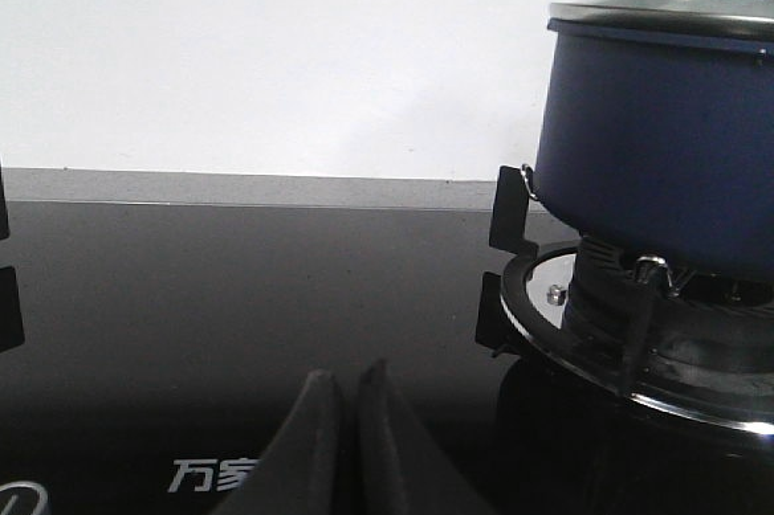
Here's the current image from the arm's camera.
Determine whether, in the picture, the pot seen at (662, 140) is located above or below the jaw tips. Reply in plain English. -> In the picture, the pot seen at (662, 140) is above the jaw tips.
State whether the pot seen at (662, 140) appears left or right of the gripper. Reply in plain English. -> To line up with the pot seen at (662, 140), the gripper must shift right.
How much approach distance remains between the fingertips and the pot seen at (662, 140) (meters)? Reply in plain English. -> In the pointing direction, the distance still to close between the jaws and the pot seen at (662, 140) is 0.14 meters.
